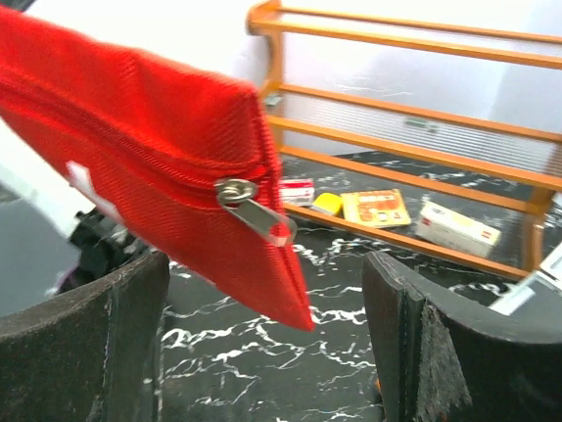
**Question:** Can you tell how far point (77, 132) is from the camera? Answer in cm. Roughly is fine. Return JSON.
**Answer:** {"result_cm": 15}

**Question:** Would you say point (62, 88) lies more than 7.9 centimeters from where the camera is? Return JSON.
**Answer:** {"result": true}

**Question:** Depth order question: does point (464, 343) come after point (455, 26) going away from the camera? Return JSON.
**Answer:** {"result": false}

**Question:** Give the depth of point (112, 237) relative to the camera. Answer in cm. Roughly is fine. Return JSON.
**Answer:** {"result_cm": 46}

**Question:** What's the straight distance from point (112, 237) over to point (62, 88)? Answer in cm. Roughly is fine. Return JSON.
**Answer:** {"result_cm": 35}

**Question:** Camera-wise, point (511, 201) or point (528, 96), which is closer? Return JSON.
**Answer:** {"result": "point (511, 201)"}

